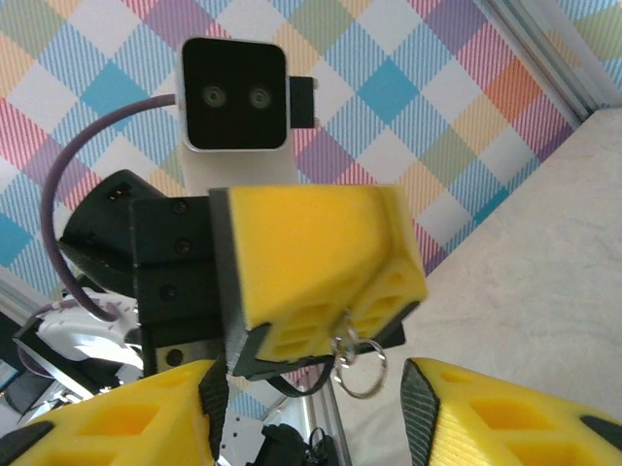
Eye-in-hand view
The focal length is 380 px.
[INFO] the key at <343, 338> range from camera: 4 inches
